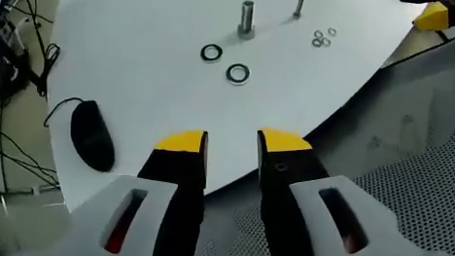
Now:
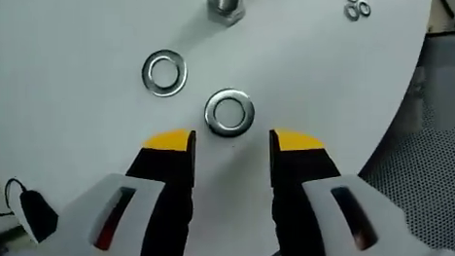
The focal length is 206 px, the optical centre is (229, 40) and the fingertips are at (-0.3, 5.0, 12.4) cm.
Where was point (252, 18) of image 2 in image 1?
[258, 38]
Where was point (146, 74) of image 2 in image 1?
[202, 52]
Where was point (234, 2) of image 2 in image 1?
[249, 27]
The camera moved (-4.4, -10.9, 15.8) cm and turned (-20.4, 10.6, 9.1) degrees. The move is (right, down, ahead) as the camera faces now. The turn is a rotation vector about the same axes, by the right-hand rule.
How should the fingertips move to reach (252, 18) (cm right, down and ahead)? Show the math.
Same point in image 1: (258, 38)
Lens distortion: small
Without the rotation = (258, 38) rotated by (20.4, -10.6, -9.1) degrees = (213, -40)
Shift in y = -40 - 18 = -58 px
Pixels from centre = -40 - 40 = -80 px
Depth = (focal length × move down - pixels from centre × move ahead) / shift = (206 × (-10.9) - (-80) × 15.8) / (-58) = (-2245.4 - (-1264)) / (-58) = -981.4 / (-58) = 16.9 cm
Right of the camera = (x - centre x) × depth / focal length = (252 - 229) × 16.9 / 206 = 1.9 cm
Down from the camera = (y - centre y) × depth / focal length = (18 - 40) × 16.9 / 206 = -1.8 cm
From the fingertips = (right, down, depth) - fingertips = (1.9, -1.8, 16.9) - (-0.3, 5.0, 12.4) = (2.2, -6.8, 4.5) cm
Is that point where the fingertips would close? no
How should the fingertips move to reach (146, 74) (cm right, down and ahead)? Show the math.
Same point in image 1: (202, 52)
Lens distortion: small
Without the rotation = (202, 52) rotated by (20.4, -10.6, -9.1) degrees = (156, -16)
Shift in y = -16 - 74 = -90 px
Pixels from centre = -16 - 40 = -56 px
Depth = (focal length × move down - pixels from centre × move ahead) / shift = (206 × (-10.9) - (-56) × 15.8) / (-90) = (-2245.4 - (-884.8)) / (-90) = -1360.6 / (-90) = 15.1 cm
Right of the camera ≈ -6.6 cm
Down from the camera ≈ 2.7 cm
From the fingertips = (right, down, depth) - fingertips = (-6.6, 2.7, 15.1) - (-0.3, 5.0, 12.4) = (-6.3, -2.3, 2.7) cm
Is that point where the fingertips would close? no
